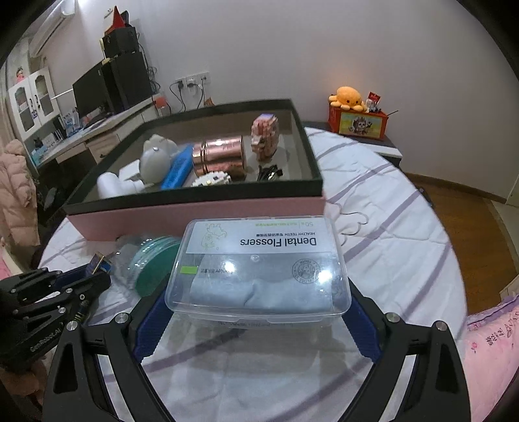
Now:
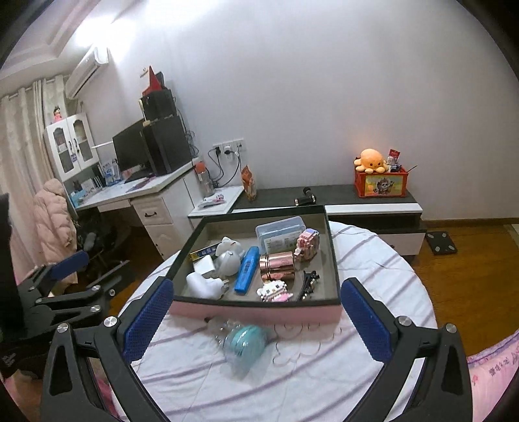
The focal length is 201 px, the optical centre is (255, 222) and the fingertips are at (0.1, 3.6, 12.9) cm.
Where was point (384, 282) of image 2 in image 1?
[380, 190]
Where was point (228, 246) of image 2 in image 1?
[156, 143]
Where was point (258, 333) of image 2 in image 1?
[174, 245]
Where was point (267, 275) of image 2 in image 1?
[203, 168]
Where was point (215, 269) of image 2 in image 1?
[139, 172]
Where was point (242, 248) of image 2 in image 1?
[177, 148]
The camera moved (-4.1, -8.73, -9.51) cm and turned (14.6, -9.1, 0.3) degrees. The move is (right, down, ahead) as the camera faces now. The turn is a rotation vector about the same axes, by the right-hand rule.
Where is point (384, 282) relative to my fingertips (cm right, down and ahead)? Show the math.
In image 1: (380, 190)
Lens distortion: too large to triangulate
Depth by eye ≈ 26.3 cm
Right of the camera ≈ 20.8 cm
Down from the camera ≈ 9.7 cm
From the fingertips = (right, down, depth) - fingertips = (20.8, 9.7, 26.3) - (0.1, 3.6, 12.9) = (20.7, 6.1, 13.4) cm
Between the fingers? no
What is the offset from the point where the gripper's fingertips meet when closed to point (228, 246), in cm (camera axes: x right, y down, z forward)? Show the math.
In image 1: (156, 143)
Lens distortion: too large to triangulate
Depth by eye ≈ 36.3 cm
Right of the camera = (x - centre x) · depth / focal length = (228 - 255) · 36.3 / 201 = -4.9 cm
Down from the camera = (y - centre y) · depth / focal length = (246 - 222) · 36.3 / 201 = 4.3 cm
From the fingertips = (right, down, depth) - fingertips = (-4.9, 4.3, 36.3) - (0.1, 3.6, 12.9) = (-5.0, 0.7, 23.4) cm
Between the fingers? no
